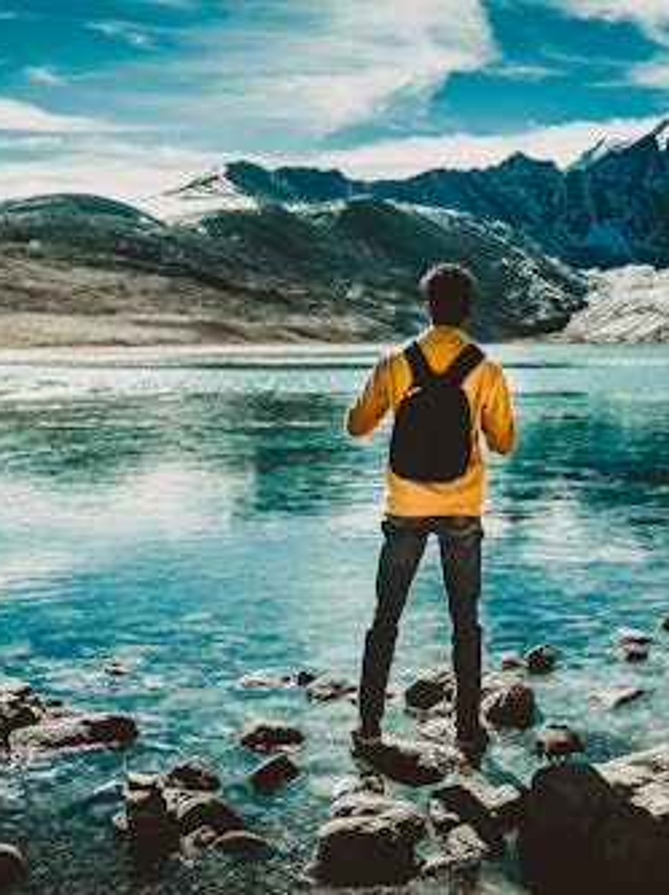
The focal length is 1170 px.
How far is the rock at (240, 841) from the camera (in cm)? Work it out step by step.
Edge pixels: (212, 843), (267, 843)
Real span ≈ 40.7 cm
Span in the image = 267 - 212 = 55 px
Distance from the camera = focal length × real span / span in the image = 1170 × 40.7 / 55 = 865.8 cm
